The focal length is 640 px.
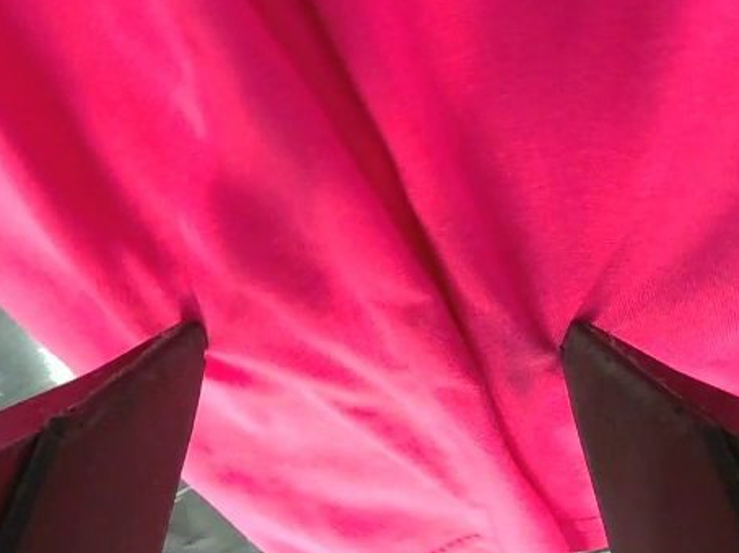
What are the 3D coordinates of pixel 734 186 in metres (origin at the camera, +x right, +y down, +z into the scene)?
(0.068, -0.017, 0.116)

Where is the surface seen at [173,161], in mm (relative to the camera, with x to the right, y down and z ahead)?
(-38, -22, 124)

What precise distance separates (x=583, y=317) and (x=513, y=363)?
1.9 cm

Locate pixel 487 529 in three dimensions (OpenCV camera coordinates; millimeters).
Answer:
(34, 72, 183)

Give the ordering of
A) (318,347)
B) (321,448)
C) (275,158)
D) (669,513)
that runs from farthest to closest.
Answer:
(321,448), (318,347), (275,158), (669,513)

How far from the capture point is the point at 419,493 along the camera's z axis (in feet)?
0.58

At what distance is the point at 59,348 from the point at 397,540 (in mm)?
111

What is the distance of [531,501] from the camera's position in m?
0.17

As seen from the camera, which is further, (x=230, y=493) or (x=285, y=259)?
(x=230, y=493)

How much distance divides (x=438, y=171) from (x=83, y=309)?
0.09 meters

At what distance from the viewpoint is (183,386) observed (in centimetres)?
13.7

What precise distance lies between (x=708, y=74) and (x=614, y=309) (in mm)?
50

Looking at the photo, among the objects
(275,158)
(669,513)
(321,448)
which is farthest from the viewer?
(321,448)

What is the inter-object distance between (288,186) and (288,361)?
4.3 cm

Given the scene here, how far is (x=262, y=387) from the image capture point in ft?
0.51

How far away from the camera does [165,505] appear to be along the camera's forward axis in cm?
12.8

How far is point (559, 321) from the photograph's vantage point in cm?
13.7

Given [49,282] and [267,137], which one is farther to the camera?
[49,282]

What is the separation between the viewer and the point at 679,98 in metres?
0.11

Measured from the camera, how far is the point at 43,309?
15.0 cm

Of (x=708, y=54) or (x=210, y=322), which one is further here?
(x=210, y=322)

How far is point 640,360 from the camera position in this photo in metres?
0.12

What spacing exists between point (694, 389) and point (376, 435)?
0.08 meters
